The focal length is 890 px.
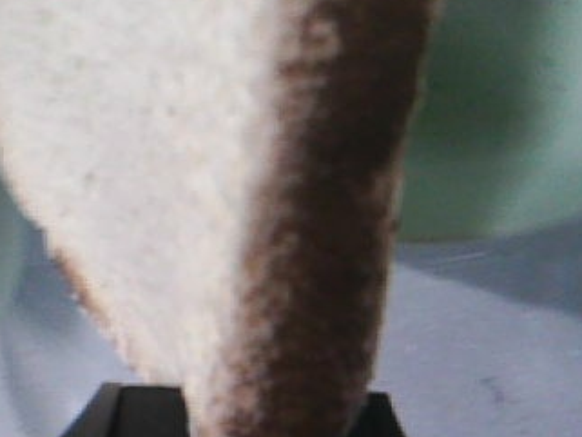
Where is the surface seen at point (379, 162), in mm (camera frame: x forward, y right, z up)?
(76, 8, 5)

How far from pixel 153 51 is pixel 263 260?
4.4 cm

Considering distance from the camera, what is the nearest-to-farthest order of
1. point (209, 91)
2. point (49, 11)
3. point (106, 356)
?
1. point (209, 91)
2. point (49, 11)
3. point (106, 356)

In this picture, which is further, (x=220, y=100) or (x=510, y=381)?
(x=510, y=381)

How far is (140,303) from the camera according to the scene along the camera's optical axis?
0.440 feet

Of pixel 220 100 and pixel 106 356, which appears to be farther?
pixel 106 356

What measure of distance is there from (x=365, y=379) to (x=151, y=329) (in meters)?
0.053

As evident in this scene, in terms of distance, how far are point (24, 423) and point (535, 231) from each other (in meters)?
0.231

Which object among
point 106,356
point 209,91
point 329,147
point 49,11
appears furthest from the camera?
point 106,356

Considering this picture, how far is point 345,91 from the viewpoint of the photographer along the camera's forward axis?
0.073 metres

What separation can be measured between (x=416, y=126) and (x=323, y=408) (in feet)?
0.239

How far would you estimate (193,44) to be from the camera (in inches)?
3.97

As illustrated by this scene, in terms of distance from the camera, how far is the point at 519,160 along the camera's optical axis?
0.137m

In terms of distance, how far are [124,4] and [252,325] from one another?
5.5 centimetres

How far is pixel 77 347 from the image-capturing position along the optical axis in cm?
27.3

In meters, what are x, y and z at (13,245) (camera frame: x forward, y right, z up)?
(0.229, -0.072, -0.007)

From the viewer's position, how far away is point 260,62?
0.079 meters

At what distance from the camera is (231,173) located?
0.088 meters

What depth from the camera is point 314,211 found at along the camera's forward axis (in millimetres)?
77

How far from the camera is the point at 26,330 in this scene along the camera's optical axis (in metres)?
0.298

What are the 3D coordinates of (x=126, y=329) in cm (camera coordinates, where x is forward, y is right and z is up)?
(14.1, -2.6, -1.8)

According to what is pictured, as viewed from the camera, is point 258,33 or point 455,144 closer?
point 258,33
